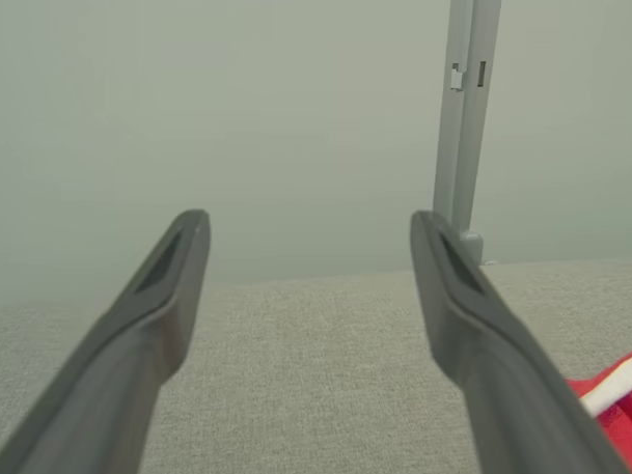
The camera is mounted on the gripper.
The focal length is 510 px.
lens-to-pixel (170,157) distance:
66 centimetres
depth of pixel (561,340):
36 centimetres
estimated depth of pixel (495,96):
69 centimetres
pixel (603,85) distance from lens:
70 centimetres
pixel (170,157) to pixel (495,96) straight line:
45 centimetres
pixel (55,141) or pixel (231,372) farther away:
pixel (55,141)
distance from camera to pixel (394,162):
71 centimetres
